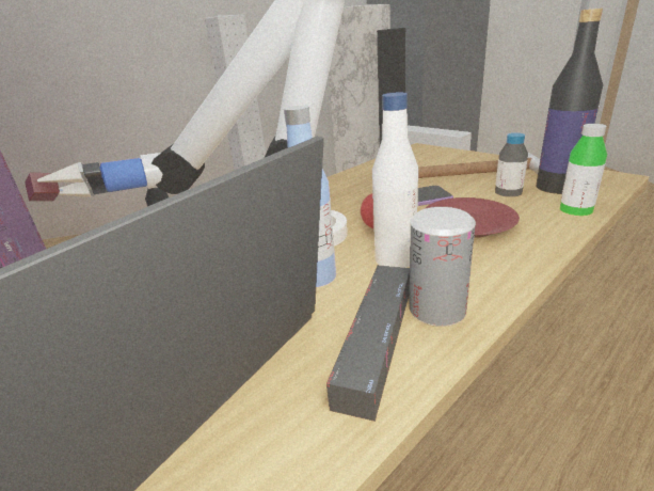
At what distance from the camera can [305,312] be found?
46.4cm

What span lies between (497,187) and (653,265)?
1.884m

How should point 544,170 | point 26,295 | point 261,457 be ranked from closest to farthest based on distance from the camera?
point 26,295, point 261,457, point 544,170

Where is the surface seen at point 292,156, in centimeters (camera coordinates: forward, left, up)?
(33.7, 2.9, 7.5)

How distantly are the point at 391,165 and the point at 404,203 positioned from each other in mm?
53

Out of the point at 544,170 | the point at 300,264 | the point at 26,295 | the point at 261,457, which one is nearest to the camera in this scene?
the point at 26,295

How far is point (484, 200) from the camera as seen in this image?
0.708 m

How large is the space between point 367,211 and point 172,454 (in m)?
0.438

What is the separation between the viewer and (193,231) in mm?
271

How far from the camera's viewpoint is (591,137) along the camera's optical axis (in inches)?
24.35

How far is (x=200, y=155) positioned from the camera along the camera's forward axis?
31.72 inches

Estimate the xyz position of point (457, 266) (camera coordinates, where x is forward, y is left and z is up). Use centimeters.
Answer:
(41.3, -13.4, -2.1)

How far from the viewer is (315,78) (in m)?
0.648

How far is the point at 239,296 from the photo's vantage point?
1.121 ft

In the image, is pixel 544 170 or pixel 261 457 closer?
pixel 261 457

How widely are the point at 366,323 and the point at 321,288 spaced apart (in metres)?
0.138

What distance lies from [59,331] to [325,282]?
362mm

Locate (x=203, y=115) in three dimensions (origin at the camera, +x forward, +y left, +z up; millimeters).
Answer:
(750, 233, 244)

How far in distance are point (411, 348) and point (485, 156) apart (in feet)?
2.364

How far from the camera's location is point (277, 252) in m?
0.369

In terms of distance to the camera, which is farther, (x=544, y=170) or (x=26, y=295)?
(x=544, y=170)

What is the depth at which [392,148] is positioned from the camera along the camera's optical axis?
1.640 ft
